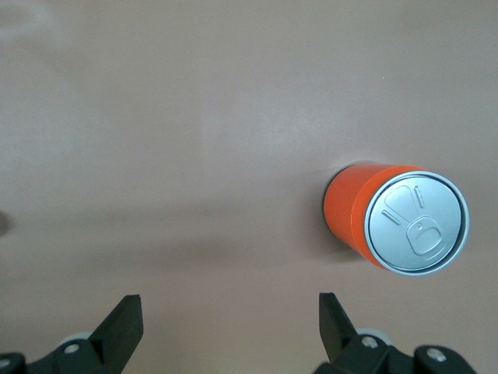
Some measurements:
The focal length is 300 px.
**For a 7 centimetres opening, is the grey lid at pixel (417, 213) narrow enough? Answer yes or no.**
No

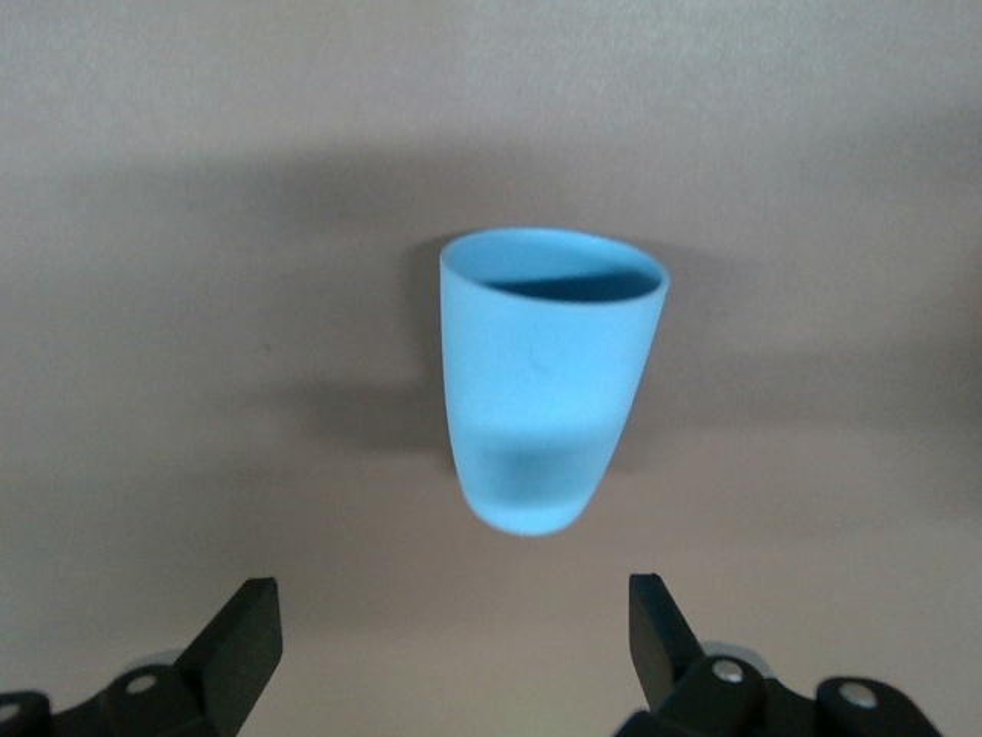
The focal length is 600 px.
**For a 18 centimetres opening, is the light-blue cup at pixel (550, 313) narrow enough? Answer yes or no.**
Yes

